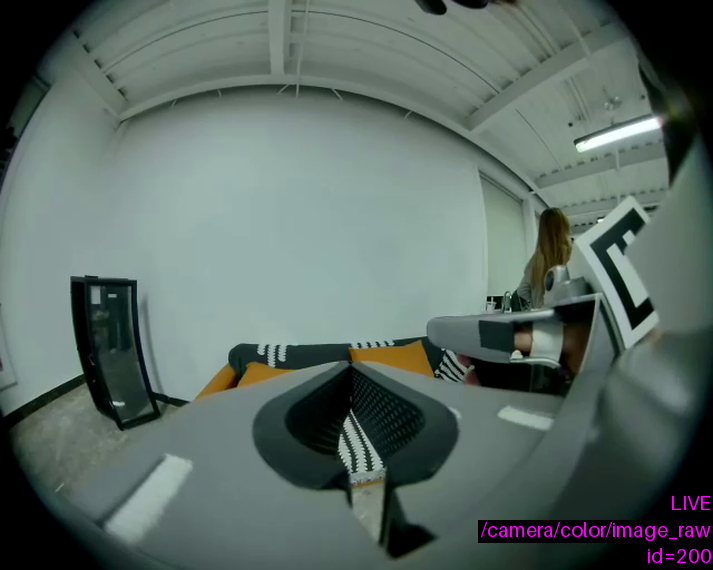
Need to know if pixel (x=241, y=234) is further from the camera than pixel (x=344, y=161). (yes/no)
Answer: no
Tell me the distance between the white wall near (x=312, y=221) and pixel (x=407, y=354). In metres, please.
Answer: 1.084
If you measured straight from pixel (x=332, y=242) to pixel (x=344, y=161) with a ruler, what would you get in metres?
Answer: 0.640
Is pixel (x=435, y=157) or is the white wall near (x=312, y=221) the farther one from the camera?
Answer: pixel (x=435, y=157)
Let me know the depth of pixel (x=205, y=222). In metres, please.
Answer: 0.874
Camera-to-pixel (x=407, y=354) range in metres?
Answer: 1.044
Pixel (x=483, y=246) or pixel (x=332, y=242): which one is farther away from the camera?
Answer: pixel (x=483, y=246)
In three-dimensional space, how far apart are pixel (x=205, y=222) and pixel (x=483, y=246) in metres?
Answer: 2.398
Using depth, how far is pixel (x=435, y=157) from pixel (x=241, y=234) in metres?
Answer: 1.791
